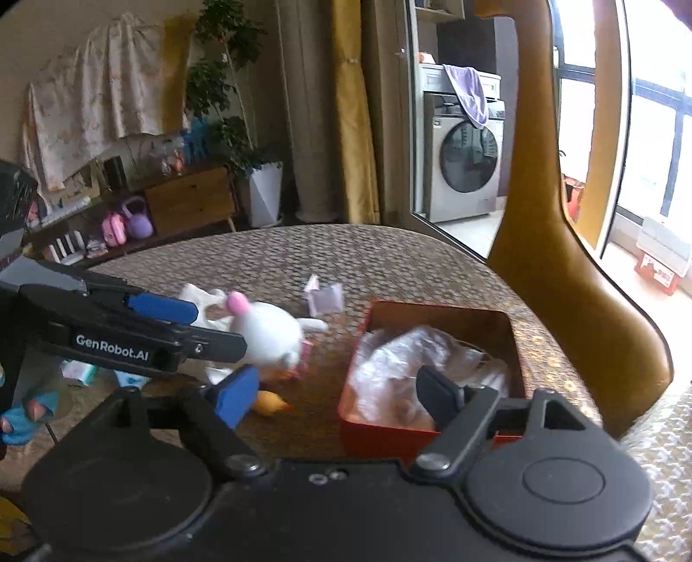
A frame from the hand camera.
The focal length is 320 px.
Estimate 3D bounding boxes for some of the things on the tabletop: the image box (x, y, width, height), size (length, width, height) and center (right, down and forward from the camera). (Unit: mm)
small orange toy: [252, 390, 39, 27]; [38, 21, 26]; [-81, 136, 322] mm

